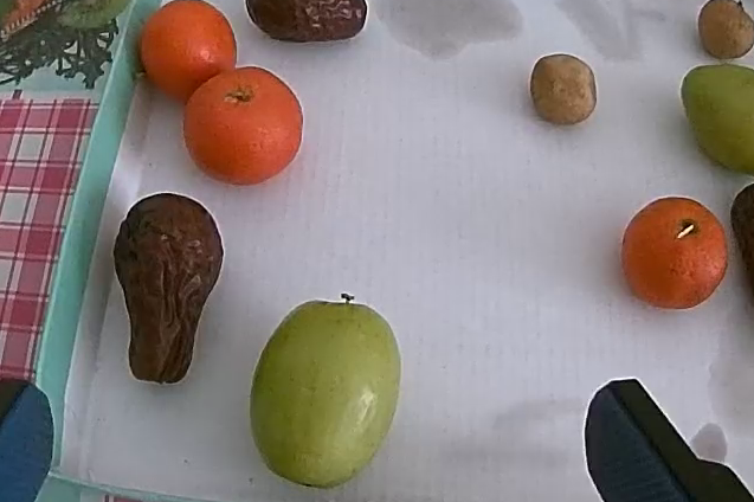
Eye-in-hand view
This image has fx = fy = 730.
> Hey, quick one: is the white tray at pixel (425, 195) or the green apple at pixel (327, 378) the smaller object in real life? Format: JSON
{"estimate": "green apple"}
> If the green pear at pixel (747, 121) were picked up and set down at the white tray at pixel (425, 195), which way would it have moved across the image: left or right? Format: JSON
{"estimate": "left"}
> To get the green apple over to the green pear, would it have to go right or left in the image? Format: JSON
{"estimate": "right"}
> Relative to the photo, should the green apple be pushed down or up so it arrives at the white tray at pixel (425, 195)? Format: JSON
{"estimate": "up"}
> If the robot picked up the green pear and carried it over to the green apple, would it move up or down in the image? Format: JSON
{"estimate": "down"}
